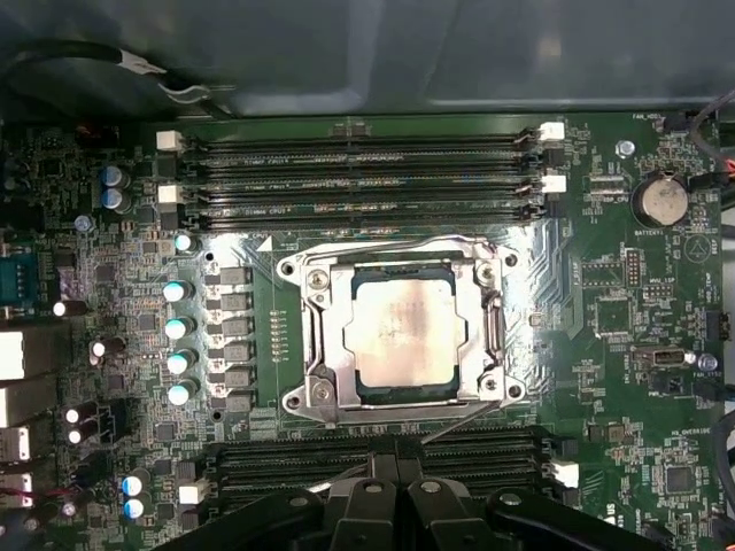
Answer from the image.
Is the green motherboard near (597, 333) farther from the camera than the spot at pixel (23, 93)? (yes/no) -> Yes.
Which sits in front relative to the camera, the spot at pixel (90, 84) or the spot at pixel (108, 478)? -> spot at pixel (90, 84)
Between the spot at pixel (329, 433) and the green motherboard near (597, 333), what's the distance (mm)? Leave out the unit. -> 125
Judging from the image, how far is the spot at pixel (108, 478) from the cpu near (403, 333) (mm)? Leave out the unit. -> 138
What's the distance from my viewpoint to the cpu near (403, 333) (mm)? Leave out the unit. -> 187
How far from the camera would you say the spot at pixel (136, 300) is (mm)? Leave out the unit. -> 189
